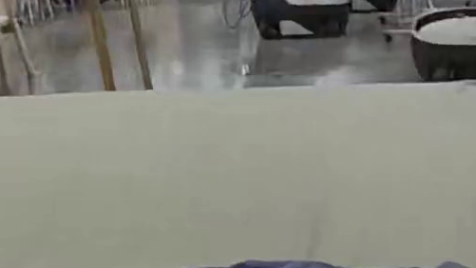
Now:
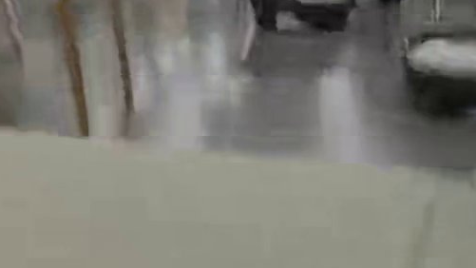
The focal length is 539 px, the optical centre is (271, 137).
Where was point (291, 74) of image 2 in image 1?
[300, 72]
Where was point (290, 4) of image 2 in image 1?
[291, 10]
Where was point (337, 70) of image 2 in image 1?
[343, 66]
